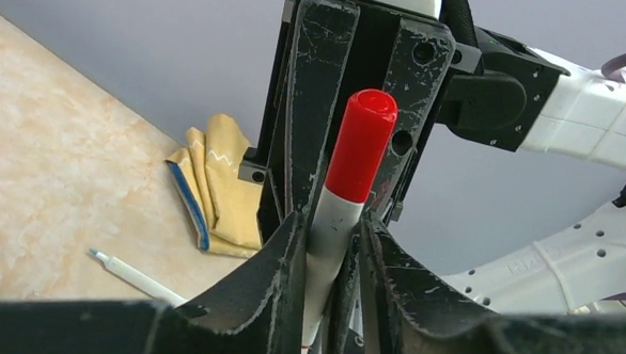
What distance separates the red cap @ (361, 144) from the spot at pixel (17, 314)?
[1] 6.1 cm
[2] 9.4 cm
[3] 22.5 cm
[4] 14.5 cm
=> [2] 9.4 cm
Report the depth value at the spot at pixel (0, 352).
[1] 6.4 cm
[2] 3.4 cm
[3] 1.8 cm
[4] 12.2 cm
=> [2] 3.4 cm
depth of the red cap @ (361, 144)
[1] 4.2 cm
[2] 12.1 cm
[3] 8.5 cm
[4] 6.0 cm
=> [2] 12.1 cm
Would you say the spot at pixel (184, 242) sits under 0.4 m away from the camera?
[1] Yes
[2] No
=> [2] No
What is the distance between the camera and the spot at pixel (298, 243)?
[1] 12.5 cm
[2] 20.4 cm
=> [1] 12.5 cm
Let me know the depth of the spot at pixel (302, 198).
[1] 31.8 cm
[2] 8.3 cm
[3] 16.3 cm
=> [3] 16.3 cm
